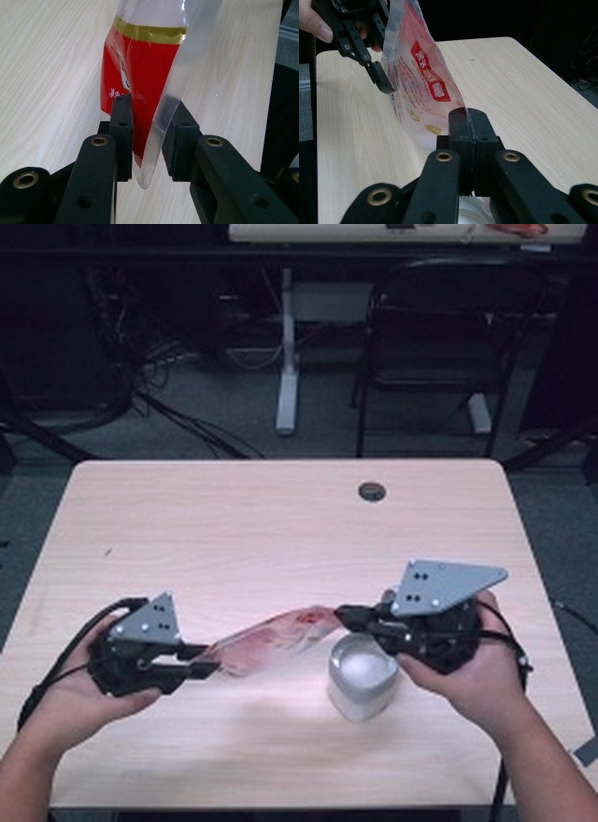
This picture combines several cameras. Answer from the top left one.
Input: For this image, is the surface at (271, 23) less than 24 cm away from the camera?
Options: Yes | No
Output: No
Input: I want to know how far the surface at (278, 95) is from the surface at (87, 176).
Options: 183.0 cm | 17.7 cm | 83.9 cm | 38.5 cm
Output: 38.5 cm
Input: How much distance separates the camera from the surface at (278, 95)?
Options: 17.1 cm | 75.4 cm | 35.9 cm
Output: 35.9 cm
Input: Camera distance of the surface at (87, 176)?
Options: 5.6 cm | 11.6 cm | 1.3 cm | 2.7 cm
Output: 5.6 cm
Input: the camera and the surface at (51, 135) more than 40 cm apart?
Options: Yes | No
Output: No
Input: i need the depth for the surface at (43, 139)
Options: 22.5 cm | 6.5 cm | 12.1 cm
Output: 22.5 cm
